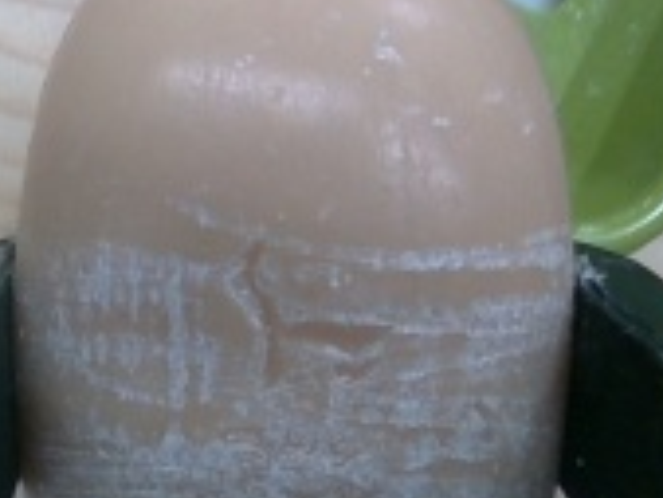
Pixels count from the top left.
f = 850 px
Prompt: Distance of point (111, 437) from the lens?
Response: Around 7.6 centimeters.

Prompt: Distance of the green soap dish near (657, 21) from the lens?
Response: Around 15.6 centimeters.

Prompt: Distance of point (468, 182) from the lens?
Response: Around 6.9 centimeters.

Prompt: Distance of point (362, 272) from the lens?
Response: Around 6.8 centimeters.

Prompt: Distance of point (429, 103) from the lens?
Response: Around 6.7 centimeters.

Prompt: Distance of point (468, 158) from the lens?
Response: Around 6.9 centimeters.

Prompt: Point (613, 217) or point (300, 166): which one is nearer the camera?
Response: Point (300, 166).

